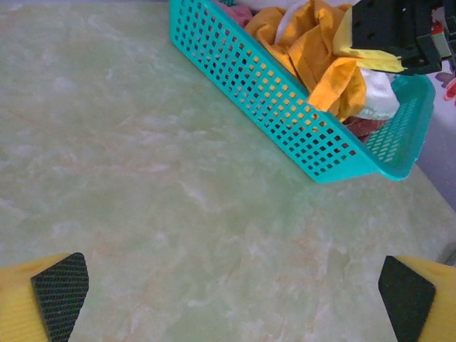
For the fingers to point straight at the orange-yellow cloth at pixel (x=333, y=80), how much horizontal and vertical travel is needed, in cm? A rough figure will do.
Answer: right by 9 cm, up by 0 cm
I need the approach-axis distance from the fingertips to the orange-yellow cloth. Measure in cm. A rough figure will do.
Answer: 20 cm
